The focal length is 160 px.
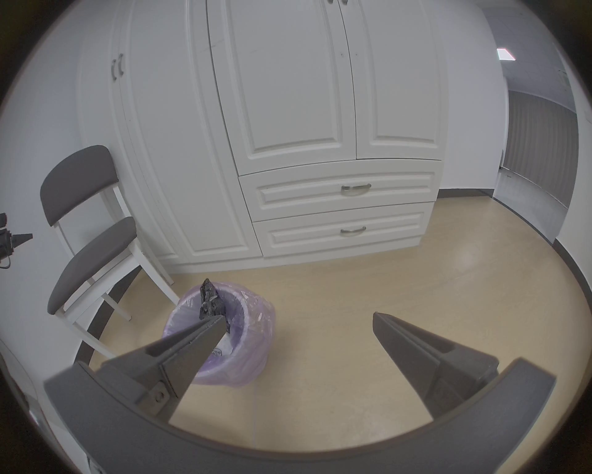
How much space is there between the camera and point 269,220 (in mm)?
604

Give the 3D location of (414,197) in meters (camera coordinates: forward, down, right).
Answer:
(0.557, -0.165, 0.492)

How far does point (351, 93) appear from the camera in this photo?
35.8 centimetres

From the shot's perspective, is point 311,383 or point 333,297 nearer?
point 311,383

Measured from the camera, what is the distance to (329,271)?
697 mm

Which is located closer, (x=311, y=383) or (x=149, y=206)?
(x=311, y=383)

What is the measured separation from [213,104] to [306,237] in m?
0.575

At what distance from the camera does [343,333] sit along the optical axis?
0.465 meters

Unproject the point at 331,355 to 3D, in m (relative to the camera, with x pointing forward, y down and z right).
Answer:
(0.414, 0.359, 0.110)

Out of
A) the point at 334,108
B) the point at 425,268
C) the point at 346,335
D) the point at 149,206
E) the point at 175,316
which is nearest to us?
the point at 175,316

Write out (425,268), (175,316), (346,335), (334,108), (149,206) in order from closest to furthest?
1. (175,316)
2. (334,108)
3. (346,335)
4. (149,206)
5. (425,268)

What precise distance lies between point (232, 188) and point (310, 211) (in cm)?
29.2

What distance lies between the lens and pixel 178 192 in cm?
51.4

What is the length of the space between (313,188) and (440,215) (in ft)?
3.534

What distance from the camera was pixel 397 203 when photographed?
1.873 feet

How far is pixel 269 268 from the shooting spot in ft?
2.500

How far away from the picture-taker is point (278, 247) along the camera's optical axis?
0.683m

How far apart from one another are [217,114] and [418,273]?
970 millimetres

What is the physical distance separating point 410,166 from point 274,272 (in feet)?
2.354

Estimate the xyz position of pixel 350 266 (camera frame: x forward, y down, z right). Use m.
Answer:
(0.701, 0.131, 0.248)

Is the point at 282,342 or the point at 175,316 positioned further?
the point at 282,342

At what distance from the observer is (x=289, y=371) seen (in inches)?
15.36

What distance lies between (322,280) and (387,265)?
1.017 feet
